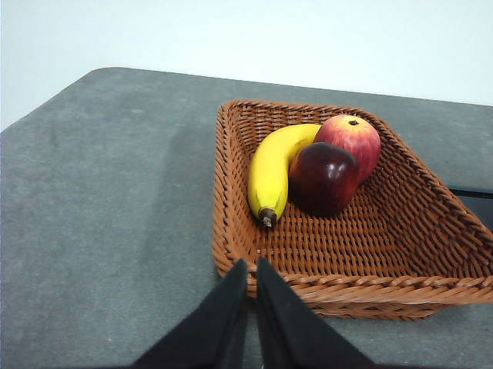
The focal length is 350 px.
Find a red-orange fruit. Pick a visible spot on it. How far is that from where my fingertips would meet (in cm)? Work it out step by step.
Where the fingertips would meet: pixel (255, 268), depth ~ 12.3 cm
Red-orange fruit: pixel (351, 137), depth ~ 33.9 cm
Forward = object depth - fingertip depth = 33.9 - 12.3 = 21.6 cm
Right of the fingertips ~ 9.5 cm
Down from the fingertips ~ -7.5 cm
Straight-line distance = sqrt(forward**2 + right**2 + down**2) = sqrt(21.6**2 + 9.5**2 + (-7.5)**2) = 24.8 cm
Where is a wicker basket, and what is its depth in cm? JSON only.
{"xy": [362, 288], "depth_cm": 19.7}
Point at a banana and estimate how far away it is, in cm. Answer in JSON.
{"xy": [274, 170], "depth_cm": 31.5}
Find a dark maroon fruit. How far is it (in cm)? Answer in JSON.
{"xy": [323, 176], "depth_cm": 30.2}
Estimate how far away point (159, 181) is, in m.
0.374
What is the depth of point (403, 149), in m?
0.350
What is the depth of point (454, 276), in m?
0.250
